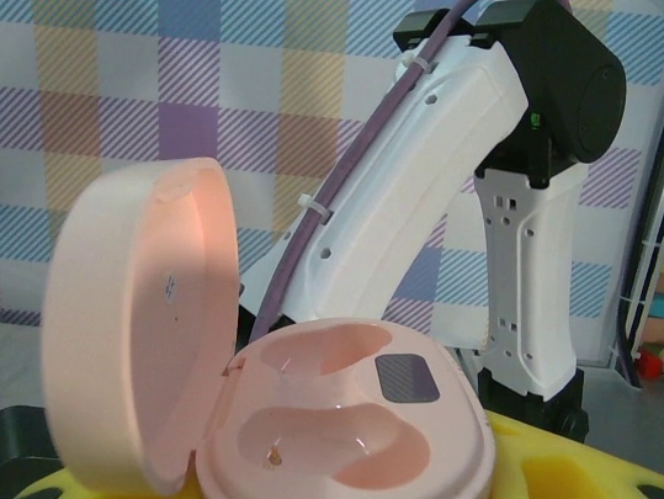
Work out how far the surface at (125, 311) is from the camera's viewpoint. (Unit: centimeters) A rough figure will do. 5 centimeters
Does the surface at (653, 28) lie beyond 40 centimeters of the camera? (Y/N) Y
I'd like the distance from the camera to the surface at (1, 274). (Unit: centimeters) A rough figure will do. 79 centimeters
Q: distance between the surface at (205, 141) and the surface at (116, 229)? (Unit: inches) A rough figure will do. 28 inches
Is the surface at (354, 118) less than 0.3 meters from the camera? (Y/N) N
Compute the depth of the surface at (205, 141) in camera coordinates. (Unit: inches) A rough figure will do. 28 inches
